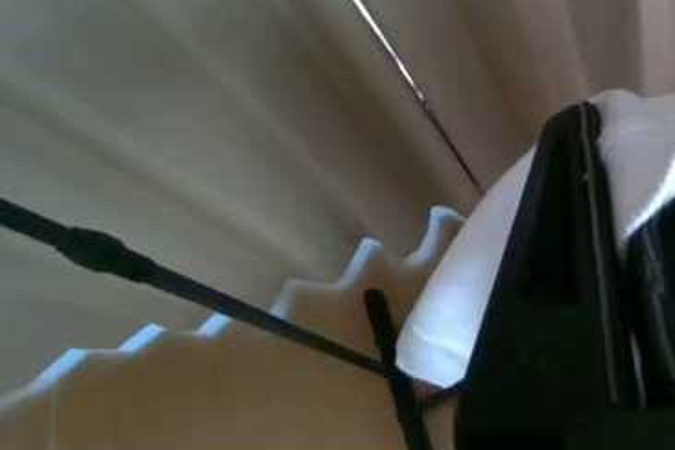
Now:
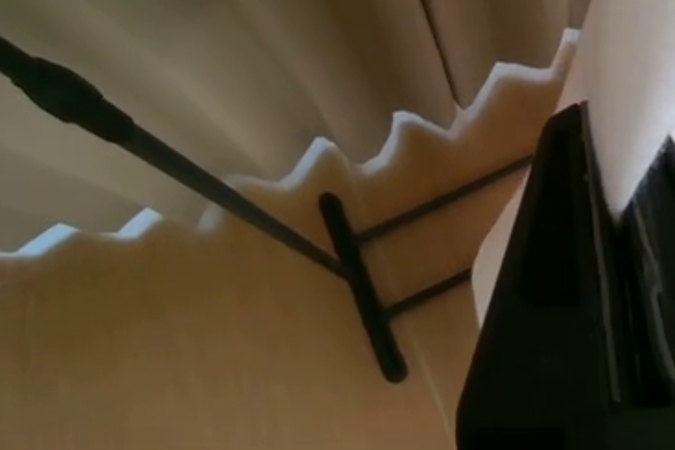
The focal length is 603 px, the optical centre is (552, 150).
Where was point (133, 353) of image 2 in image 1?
[203, 437]
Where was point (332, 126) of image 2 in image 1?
[369, 224]
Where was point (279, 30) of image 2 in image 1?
[314, 155]
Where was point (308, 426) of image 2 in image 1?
out of view
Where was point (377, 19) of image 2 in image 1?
[402, 138]
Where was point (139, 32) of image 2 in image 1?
[198, 165]
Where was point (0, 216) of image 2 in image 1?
[103, 314]
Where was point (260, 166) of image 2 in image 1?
[315, 266]
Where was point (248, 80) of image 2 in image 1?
[294, 195]
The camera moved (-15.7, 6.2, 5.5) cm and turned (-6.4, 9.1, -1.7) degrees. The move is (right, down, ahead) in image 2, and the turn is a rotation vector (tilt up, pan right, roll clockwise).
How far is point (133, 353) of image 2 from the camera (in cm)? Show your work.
Same point in image 1: (203, 437)
Lens distortion: small
Corrected for the turn = (203, 437) rotated by (6.4, -9.1, 1.7) degrees = (74, 373)
Shift in x = 74 − 133 = -59 px
Pixels from centre = 74 − 552 = -478 px
Depth = (focal length × move right − pixels from centre × move ahead) ÷ shift = (603 × (-15.7) − (-478) × 5.5) ÷ (-59) = (-9467.1 − (-2629)) ÷ (-59) = -6838.1 ÷ (-59) = 115.9 cm
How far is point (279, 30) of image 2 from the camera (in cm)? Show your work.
Same point in image 1: (314, 155)
Lens distortion: small
Corrected for the turn = (314, 155) rotated by (6.4, -9.1, 1.7) degrees = (194, 76)
Shift in x = 194 − 279 = -85 px
Pixels from centre = 194 − 552 = -358 px
Depth = (focal length × move right − pixels from centre × move ahead) ÷ shift = (603 × (-15.7) − (-358) × 5.5) ÷ (-85) = (-9467.1 − (-1969)) ÷ (-85) = -7498.1 ÷ (-85) = 88.2 cm
